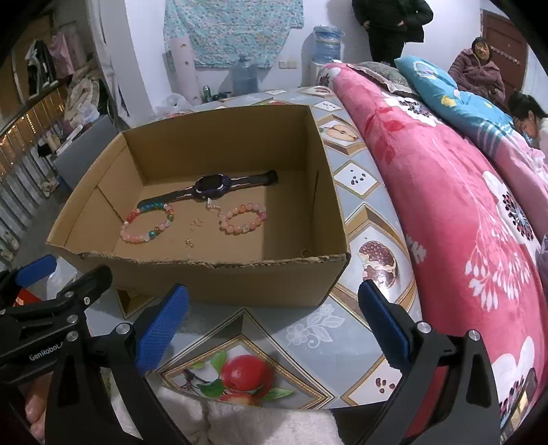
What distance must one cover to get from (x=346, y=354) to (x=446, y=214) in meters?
0.24

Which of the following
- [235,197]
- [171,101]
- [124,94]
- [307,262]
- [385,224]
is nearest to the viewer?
[307,262]

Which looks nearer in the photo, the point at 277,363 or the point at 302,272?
the point at 302,272

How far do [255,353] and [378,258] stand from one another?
0.17 metres

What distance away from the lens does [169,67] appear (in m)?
1.44

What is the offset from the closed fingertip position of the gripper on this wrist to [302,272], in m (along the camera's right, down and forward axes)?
(0.018, -0.009, -0.002)

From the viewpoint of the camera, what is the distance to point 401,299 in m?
0.20

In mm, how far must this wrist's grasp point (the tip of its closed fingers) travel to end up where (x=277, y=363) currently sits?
104

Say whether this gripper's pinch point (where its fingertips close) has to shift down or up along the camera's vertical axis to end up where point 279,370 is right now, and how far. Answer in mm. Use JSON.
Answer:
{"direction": "down", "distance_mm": 99}

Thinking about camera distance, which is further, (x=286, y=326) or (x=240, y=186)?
(x=240, y=186)

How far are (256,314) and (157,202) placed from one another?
23.4cm

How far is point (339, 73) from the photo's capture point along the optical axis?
63.6 centimetres

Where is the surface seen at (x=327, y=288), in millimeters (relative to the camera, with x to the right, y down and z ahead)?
(43, 47, 155)

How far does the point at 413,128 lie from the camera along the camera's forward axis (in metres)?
0.35

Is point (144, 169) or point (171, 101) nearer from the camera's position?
point (144, 169)

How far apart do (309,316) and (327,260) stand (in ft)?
0.37

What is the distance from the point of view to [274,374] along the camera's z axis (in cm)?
16.7

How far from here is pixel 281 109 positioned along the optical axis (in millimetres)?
252

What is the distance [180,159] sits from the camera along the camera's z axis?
1.012ft

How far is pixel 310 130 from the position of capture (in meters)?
0.24

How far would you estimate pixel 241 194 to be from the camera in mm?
306

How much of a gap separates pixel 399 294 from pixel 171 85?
237.2cm

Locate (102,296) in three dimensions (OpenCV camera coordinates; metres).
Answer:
(-0.241, 0.098, 0.218)

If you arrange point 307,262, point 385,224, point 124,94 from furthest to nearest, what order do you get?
point 124,94
point 385,224
point 307,262

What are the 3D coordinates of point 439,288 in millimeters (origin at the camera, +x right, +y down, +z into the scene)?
(223, 80, 207)

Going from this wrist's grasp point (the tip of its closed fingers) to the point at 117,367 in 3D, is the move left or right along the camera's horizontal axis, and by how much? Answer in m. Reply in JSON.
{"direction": "left", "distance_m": 0.049}

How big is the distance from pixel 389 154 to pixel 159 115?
72.95 inches
